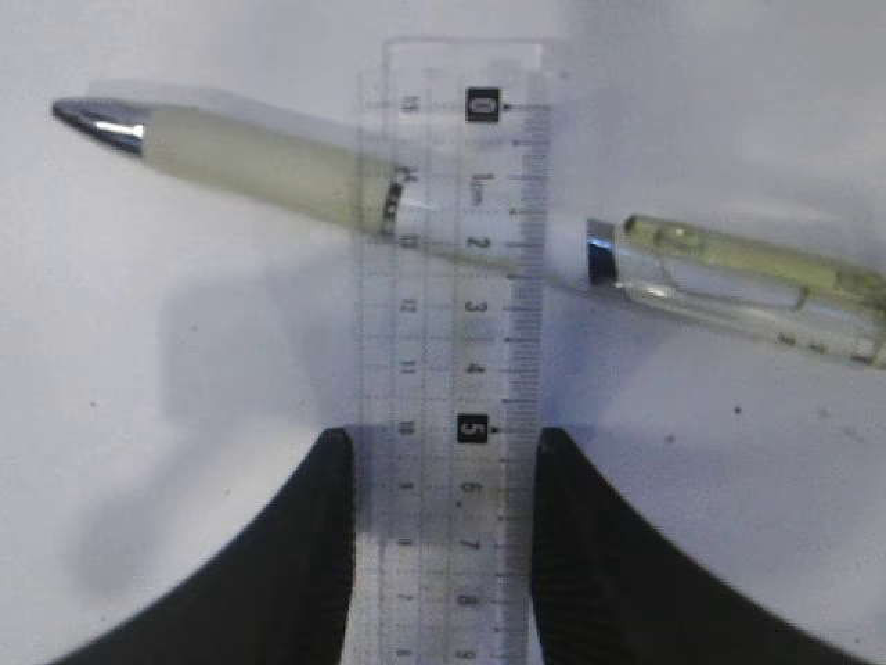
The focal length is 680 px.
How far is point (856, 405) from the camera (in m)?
0.12
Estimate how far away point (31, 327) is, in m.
0.12
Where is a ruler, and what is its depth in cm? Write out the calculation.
Location: (457, 111)
Opposite edges: (359, 350), (541, 356)
Apparent size = √((541 − 359)² + (356 − 350)²) = 182 px
Actual size ≈ 2.9 cm
Distance from the camera = focal length × actual size / apparent size = 680 × 2.9 / 182 = 10.8 cm
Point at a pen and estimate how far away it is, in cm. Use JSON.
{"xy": [820, 305], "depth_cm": 10.8}
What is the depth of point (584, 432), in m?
0.12
